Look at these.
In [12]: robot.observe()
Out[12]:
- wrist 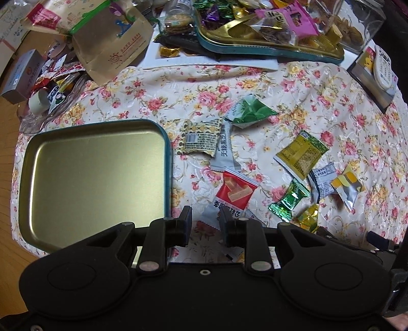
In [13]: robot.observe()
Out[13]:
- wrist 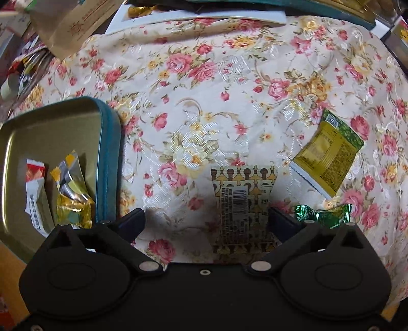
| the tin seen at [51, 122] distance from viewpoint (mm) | 189 |
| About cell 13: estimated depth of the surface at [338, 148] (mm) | 134 |
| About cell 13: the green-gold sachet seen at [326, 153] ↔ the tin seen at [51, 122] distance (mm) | 319 |
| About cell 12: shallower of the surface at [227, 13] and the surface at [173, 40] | surface at [227, 13] |
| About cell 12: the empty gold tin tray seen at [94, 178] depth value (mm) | 256 |
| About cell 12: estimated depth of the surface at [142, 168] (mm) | 256 |
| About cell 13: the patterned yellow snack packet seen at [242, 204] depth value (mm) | 152 |
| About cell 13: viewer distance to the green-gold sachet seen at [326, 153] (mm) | 137 |
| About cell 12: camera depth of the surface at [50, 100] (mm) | 264 |
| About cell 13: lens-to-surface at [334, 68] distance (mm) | 150 |
